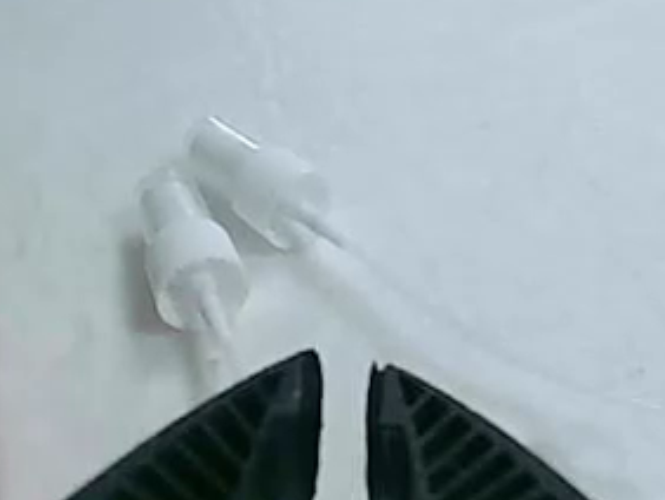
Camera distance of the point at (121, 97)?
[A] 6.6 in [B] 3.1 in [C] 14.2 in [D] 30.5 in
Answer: C
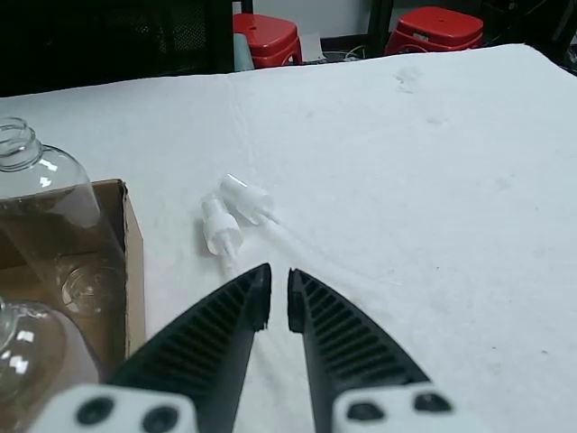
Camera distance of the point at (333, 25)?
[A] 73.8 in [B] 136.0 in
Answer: A
